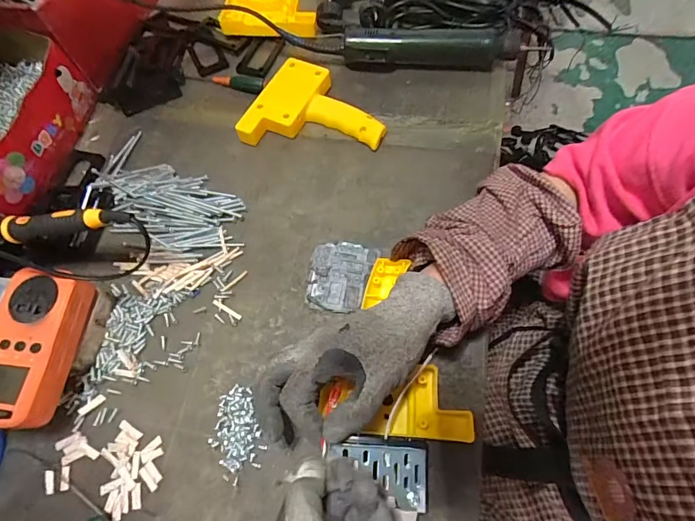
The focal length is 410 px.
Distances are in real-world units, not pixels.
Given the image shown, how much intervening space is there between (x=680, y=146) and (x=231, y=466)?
421mm

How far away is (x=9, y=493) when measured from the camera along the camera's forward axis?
35.1 centimetres

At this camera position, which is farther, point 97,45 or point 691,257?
point 97,45

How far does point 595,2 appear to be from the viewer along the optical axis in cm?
160.8

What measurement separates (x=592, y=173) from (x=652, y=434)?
0.210 metres

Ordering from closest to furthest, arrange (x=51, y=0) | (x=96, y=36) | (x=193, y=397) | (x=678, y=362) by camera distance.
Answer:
(x=678, y=362) → (x=193, y=397) → (x=51, y=0) → (x=96, y=36)

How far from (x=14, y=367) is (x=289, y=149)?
1.090 ft

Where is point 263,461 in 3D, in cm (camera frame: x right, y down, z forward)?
(-7.1, 17.2, 34.9)

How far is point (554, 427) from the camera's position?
0.419 metres

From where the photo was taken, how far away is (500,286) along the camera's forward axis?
0.324 metres

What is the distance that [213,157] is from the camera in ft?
1.584

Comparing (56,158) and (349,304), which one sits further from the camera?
(56,158)

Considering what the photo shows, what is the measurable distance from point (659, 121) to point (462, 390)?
0.262 metres

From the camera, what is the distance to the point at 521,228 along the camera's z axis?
1.185 ft

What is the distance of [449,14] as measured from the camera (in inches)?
20.32

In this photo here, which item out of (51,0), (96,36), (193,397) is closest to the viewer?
(193,397)

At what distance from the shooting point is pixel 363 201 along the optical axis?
1.457ft

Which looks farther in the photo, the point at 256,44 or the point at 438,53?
the point at 256,44

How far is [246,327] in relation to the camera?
0.398m

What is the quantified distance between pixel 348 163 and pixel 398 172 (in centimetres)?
5.8

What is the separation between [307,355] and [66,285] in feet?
0.759

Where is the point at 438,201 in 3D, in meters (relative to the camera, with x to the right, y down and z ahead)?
(0.099, -0.064, 0.445)

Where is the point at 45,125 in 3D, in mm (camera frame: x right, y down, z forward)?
(-333, -149, 452)
